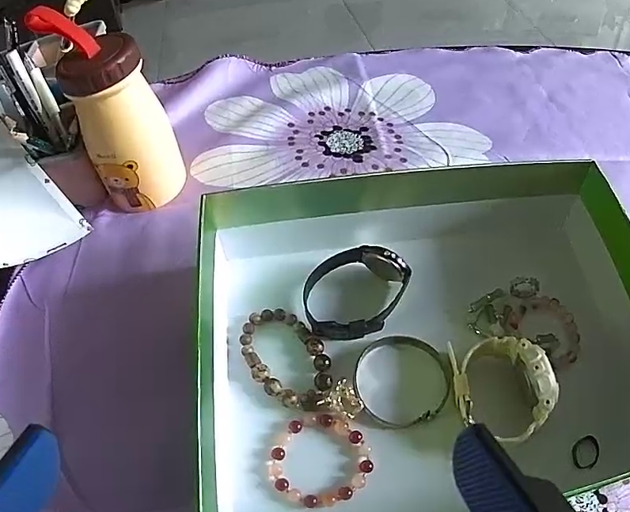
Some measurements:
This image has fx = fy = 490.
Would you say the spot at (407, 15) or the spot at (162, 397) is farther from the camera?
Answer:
spot at (407, 15)
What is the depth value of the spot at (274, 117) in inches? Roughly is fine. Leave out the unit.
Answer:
17
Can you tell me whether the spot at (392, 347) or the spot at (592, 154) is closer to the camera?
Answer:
spot at (392, 347)
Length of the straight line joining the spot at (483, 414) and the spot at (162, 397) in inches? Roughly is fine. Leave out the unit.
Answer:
8
